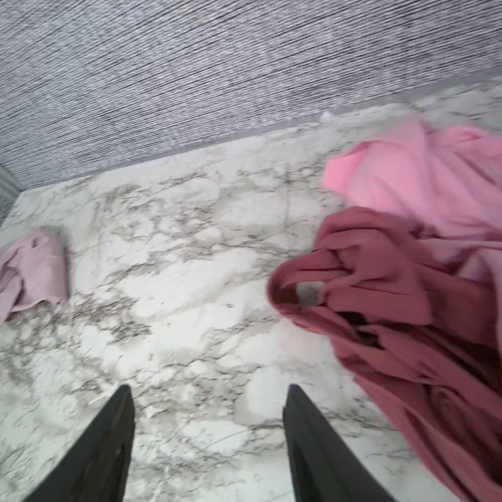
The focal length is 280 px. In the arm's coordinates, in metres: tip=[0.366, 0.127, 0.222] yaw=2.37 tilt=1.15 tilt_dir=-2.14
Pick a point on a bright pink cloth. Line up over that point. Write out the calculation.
Bright pink cloth: at (488, 190)
Where the gripper would land: (306, 439)
Error right in the image ≈ 0.169 m
Error up in the image ≈ 0.129 m
Image right, in the arm's axes = (cos(yaw), sin(yaw)) = (cos(2.37), sin(2.37)) = (-0.717, 0.697)
Image up, in the arm's axes = (-sin(yaw), cos(yaw)) = (-0.697, -0.717)
Move = error right × image right + error up × image up = 0.169 × (-0.717, 0.697) + 0.129 × (-0.697, -0.717) = (-0.211, 0.025) m
Goal = tip + move = (0.366, 0.127) + (-0.211, 0.025) = (0.155, 0.152) m
Length of the move = √((-0.211)² + 0.025²) = 0.212 m
Lined up to begin with (within 0.02 m)? 0.212 ≥ 0.02, so no
